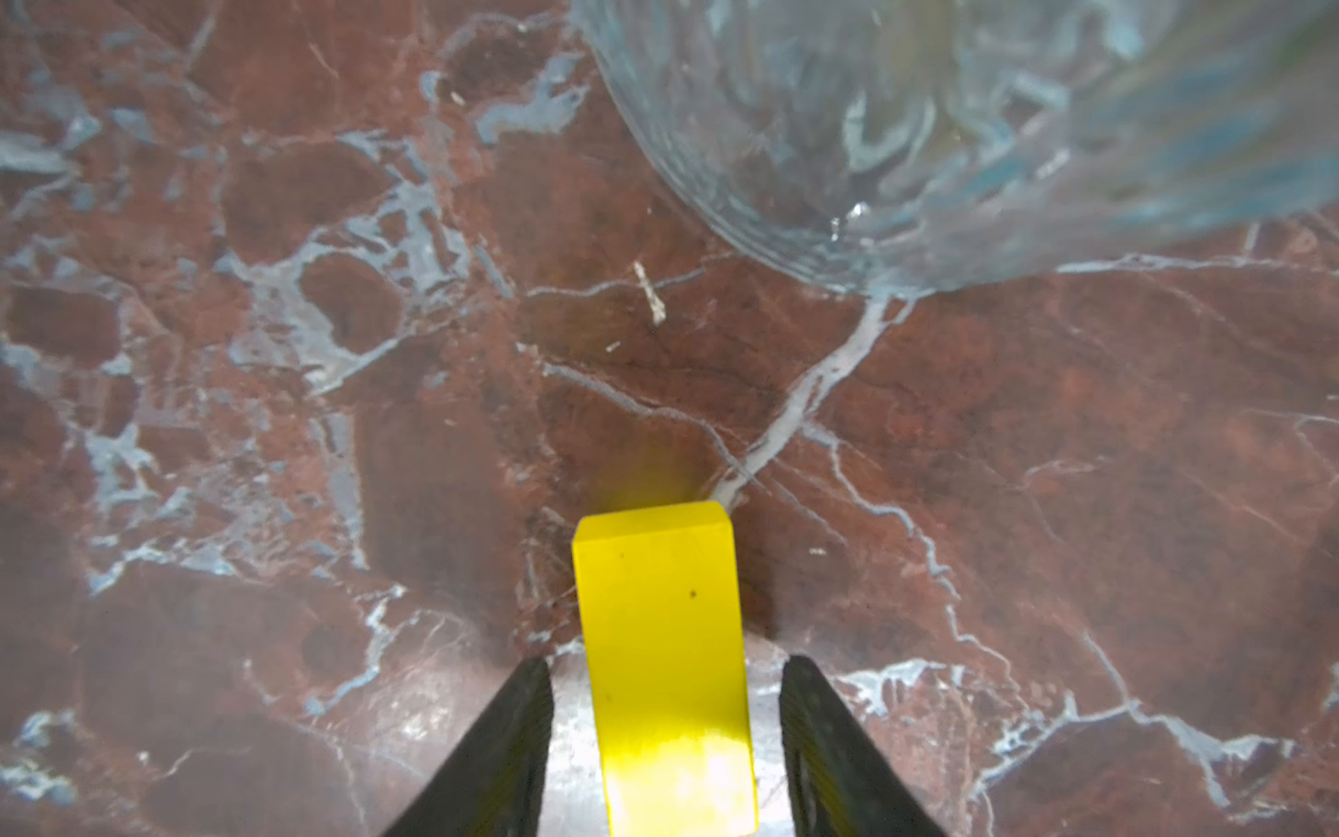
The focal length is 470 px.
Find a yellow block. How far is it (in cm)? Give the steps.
Location: (657, 585)
Edge pixels: (591, 683), (743, 667)
Apparent size = sqrt((743 - 591)**2 + (683 - 667)**2) = 153 px
Real size ~ 2.8 cm
Depth = focal length * real size / apparent size = 470 * 2.8 / 153 = 8.6 cm
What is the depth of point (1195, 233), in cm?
10.2
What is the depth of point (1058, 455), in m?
0.105
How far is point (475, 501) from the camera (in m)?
0.099
